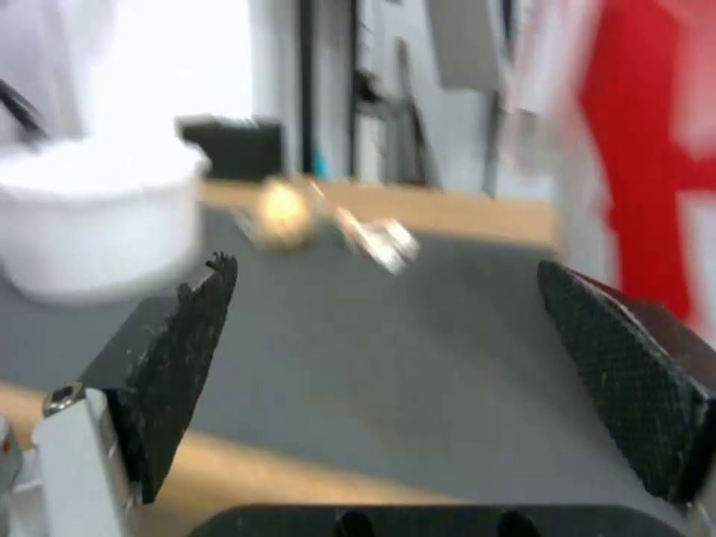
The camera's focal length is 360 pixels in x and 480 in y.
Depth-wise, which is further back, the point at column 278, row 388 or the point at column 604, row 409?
That's the point at column 278, row 388.
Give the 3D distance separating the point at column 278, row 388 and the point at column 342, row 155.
137.9 cm or so.
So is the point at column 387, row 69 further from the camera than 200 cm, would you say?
Yes
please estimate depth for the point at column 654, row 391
I'd say 7.6 cm.
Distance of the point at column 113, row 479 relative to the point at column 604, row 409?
Best guess: 10.8 cm.
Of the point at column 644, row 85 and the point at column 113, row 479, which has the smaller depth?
That would be the point at column 113, row 479.
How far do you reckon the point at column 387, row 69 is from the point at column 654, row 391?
Straight line: 295.1 cm.
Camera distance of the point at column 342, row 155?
Around 158.6 cm.
